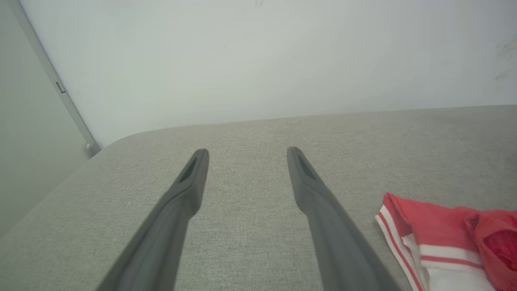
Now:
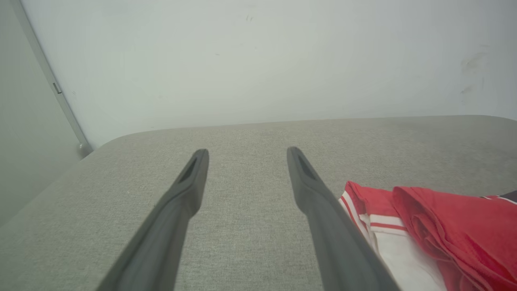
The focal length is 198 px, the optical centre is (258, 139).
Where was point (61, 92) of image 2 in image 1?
[65, 91]
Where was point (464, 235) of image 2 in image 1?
out of view
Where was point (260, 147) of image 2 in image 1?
[275, 147]
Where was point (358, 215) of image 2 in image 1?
[401, 237]
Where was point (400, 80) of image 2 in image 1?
[427, 67]
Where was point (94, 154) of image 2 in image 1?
[98, 156]
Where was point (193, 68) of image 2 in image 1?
[199, 61]
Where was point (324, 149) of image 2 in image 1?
[348, 149]
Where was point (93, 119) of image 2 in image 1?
[99, 118]
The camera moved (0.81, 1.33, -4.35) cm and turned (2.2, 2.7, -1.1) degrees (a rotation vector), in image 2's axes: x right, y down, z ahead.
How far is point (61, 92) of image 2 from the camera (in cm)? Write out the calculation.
Same point in image 1: (65, 91)
Lens distortion: too large to triangulate
Depth by eye ≈ 66.0 cm
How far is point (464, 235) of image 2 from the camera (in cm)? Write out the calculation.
Same point in image 1: out of view, so can't triangulate
Depth by eye ≈ 17.3 cm
